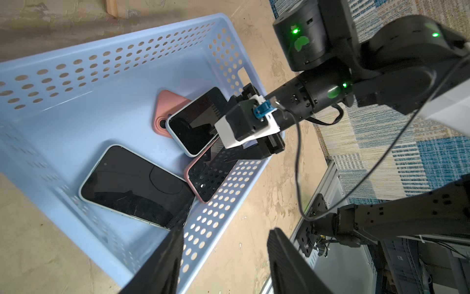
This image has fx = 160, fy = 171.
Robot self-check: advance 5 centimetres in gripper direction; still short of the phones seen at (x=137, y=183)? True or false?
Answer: True.
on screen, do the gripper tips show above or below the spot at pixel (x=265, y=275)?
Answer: Above.
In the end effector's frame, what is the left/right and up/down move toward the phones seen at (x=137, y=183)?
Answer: 12.4 centimetres to the left / 6.2 centimetres down.
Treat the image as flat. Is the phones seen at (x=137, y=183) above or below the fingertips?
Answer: Above.
